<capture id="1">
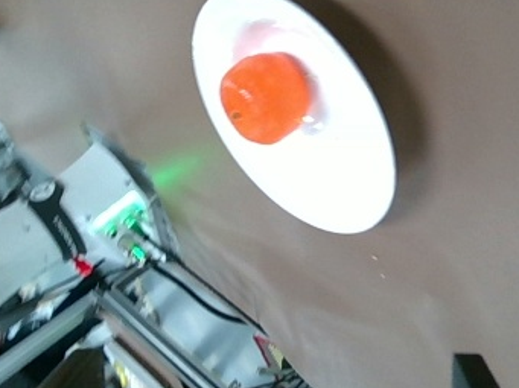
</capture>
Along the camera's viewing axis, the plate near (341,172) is four hundred seventy-four millimetres out.
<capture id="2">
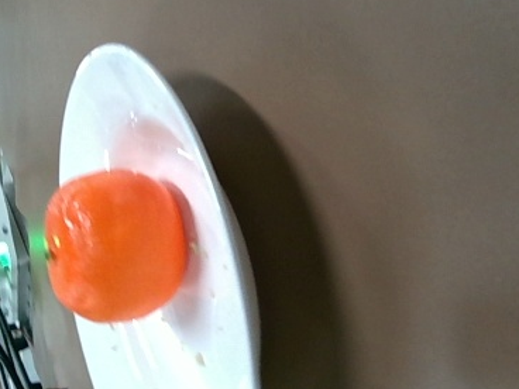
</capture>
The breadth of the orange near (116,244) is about sixty-four millimetres.
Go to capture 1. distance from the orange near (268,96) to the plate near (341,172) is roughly ninety millimetres
